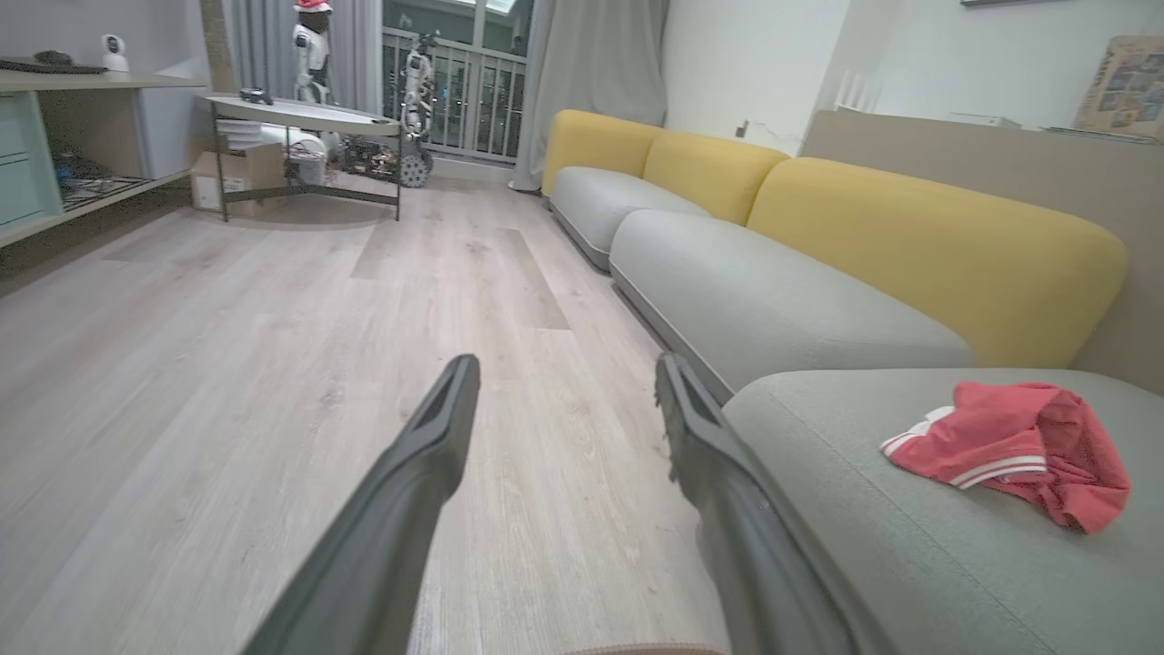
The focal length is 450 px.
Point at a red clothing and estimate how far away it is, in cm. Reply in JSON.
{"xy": [1020, 442], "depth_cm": 44.1}
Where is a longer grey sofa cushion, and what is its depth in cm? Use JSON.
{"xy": [979, 580], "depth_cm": 39.2}
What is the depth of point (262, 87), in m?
2.652
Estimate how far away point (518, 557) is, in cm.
70.0
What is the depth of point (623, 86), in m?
3.363
